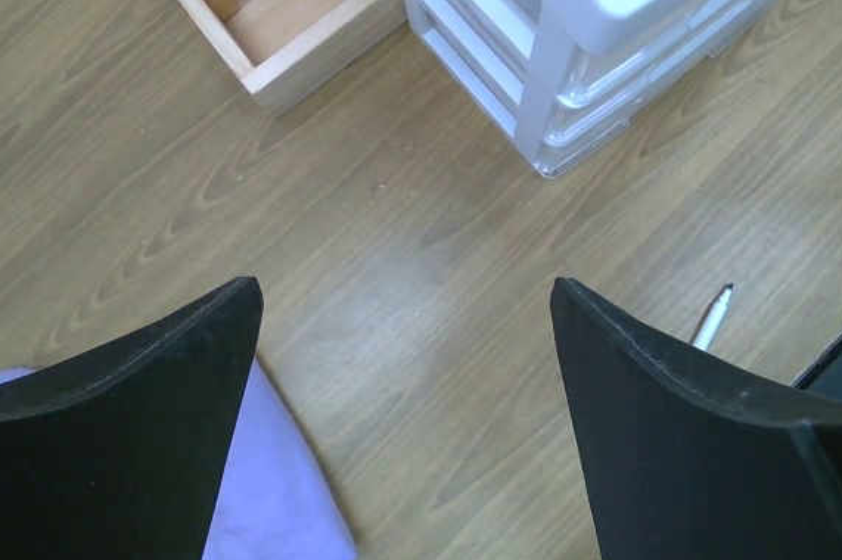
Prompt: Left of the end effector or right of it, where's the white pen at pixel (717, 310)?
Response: right

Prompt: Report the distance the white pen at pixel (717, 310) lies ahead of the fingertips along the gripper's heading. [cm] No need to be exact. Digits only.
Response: 13

